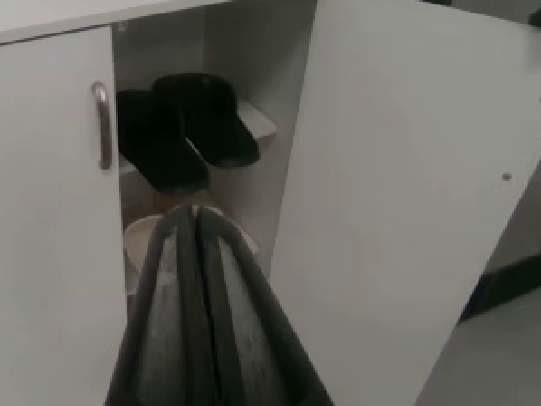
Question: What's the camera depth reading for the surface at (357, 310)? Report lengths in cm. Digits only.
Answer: 83.6

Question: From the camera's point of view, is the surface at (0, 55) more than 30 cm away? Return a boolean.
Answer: True

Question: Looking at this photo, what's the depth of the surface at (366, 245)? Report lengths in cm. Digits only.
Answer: 77.6

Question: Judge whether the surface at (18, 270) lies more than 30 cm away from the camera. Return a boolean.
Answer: True

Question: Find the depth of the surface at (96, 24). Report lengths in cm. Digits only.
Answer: 49.7

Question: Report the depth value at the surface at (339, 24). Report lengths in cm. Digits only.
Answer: 65.9

